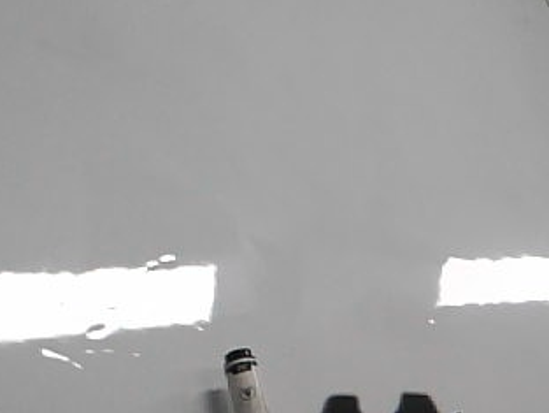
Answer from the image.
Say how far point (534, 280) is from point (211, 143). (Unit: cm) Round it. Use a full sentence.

The real-world distance between point (534, 280) and point (211, 143) is approximately 24cm.

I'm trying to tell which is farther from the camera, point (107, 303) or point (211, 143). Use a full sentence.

Between point (107, 303) and point (211, 143), the greater distance from the camera belongs to point (211, 143).

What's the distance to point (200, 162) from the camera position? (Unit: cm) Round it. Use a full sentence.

The camera sees point (200, 162) at a depth of 48cm.

